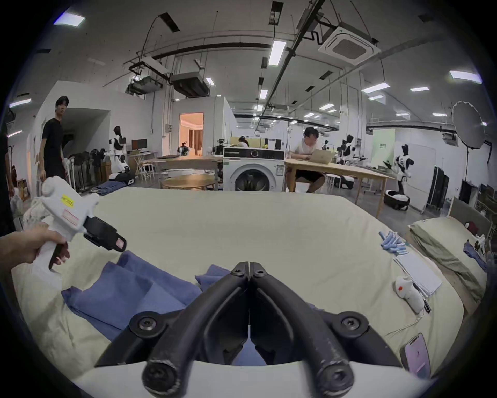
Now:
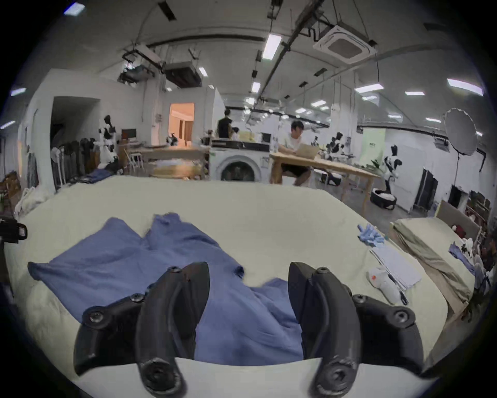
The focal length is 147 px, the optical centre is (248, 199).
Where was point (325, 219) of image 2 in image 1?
[348, 228]
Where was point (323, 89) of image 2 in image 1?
[330, 91]
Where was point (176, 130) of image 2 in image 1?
[186, 139]
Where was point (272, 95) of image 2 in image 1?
[280, 101]
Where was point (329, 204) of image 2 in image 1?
[349, 211]
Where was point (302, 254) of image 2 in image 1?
[330, 269]
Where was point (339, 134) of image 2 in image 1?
[350, 137]
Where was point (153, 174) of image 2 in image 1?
[165, 185]
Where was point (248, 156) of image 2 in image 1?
[262, 164]
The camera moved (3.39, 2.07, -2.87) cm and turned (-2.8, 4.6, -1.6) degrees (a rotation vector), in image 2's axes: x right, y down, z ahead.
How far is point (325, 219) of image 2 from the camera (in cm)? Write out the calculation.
Match in image 1: (348, 228)
Lens distortion: too large to triangulate
Depth by eye ≈ 59.0 cm
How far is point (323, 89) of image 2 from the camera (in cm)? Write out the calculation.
Match in image 1: (330, 91)
Lens distortion: too large to triangulate
Depth by eye ≈ 543.5 cm
